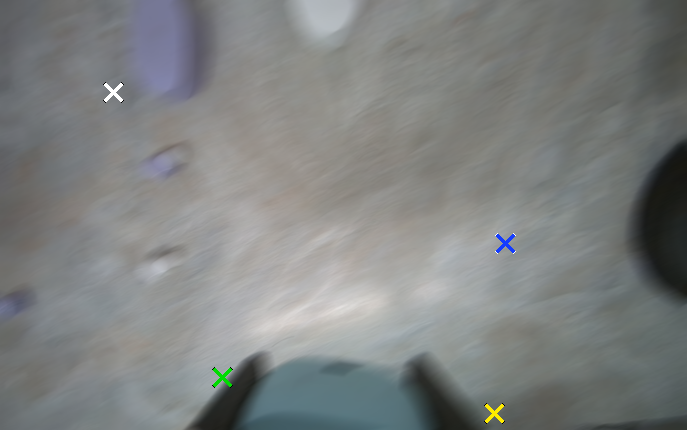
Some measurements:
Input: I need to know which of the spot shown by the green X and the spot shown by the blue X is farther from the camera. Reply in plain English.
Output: Checking the spot shown by the green X against the spot shown by the blue X, the farther from the camera turns out to be the spot shown by the green X.
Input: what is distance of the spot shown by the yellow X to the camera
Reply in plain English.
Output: Measured from the camera, the spot shown by the yellow X is 7.5 in away.
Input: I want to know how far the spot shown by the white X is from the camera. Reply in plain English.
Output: Seen from the camera, the spot shown by the white X lies at a depth of 7.7 in.
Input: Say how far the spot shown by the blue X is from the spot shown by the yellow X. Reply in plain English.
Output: Between the spot shown by the blue X and the spot shown by the yellow X, the distance is 5.1 in.
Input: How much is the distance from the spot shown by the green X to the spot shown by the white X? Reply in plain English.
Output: A straight line from the spot shown by the green X to the spot shown by the white X would be 9.8 in long.
